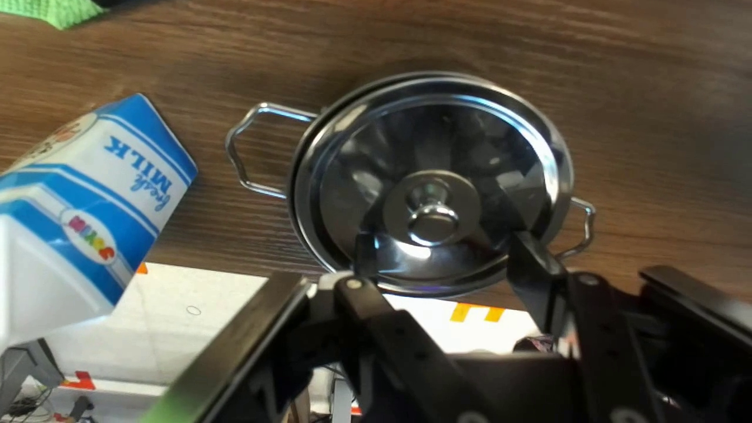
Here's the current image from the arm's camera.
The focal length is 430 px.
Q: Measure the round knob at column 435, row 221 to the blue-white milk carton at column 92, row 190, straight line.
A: ~11.7 cm
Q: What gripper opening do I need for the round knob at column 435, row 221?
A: ~2.0 cm
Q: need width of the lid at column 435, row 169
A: ~10.9 cm
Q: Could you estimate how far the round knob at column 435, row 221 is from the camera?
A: ~17.1 cm
